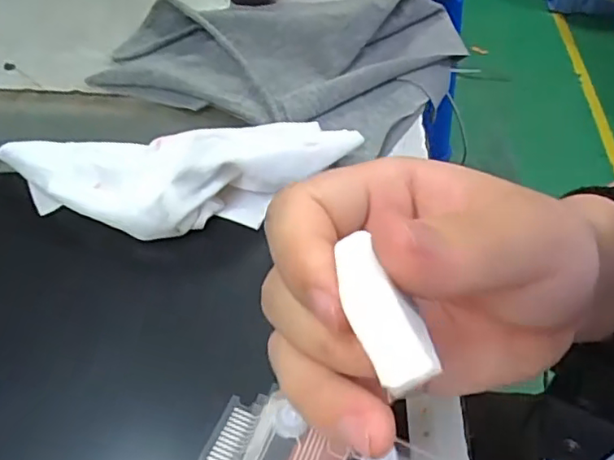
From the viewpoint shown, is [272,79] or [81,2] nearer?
[272,79]

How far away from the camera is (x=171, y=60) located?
1.138 feet

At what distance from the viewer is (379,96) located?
0.34m

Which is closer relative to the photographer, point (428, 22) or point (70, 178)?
point (70, 178)

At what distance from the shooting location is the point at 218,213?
0.28 m

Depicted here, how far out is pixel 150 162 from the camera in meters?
0.28

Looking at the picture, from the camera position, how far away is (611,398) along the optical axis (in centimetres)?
23.3

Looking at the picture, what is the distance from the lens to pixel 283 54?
338 mm

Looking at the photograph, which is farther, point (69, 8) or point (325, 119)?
point (69, 8)

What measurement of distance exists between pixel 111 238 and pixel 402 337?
18.6 cm

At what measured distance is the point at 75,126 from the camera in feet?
1.07

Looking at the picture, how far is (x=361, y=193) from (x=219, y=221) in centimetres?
12.5

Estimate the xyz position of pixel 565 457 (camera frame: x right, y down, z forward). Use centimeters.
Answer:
(10.7, 9.4, 23.8)

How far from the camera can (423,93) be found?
34.7cm

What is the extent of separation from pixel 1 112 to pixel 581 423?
32.7cm

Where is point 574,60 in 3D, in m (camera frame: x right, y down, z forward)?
(0.958, -0.606, 1.977)

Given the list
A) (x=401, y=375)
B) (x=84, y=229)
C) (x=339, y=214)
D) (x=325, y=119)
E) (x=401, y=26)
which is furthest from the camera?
(x=401, y=26)

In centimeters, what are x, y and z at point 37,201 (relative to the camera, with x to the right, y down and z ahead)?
(-12.6, -1.4, 28.8)

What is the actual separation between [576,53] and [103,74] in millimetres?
1992

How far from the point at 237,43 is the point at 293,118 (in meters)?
0.07

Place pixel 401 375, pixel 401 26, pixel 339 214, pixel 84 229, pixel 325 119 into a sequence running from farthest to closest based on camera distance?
pixel 401 26, pixel 325 119, pixel 84 229, pixel 339 214, pixel 401 375

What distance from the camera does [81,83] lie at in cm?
34.5

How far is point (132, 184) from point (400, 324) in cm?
18.2
